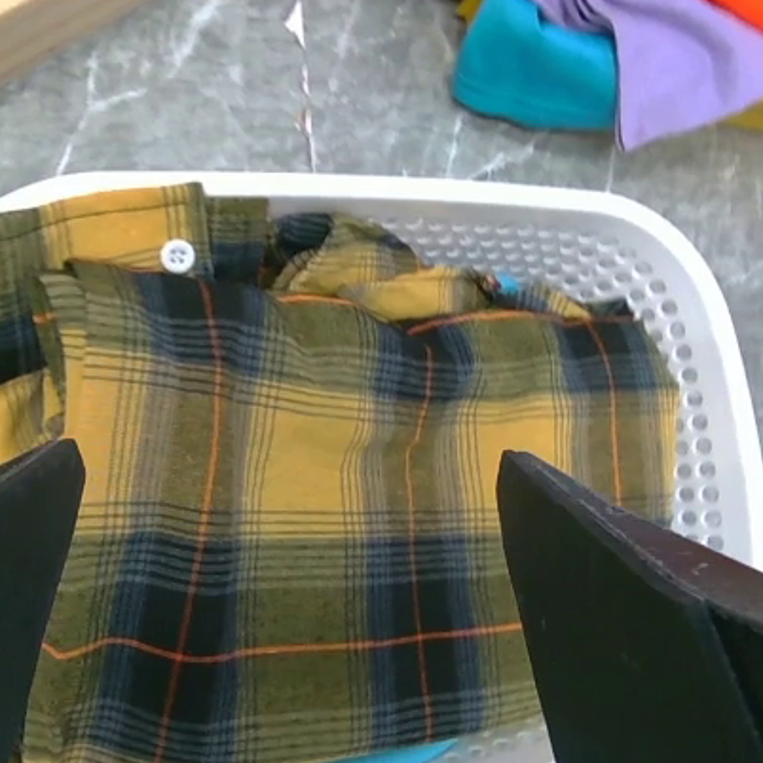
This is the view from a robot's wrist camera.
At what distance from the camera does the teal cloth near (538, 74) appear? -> 38.4 cm
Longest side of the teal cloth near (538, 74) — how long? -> 8.3 cm
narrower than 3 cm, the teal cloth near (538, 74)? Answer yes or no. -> no
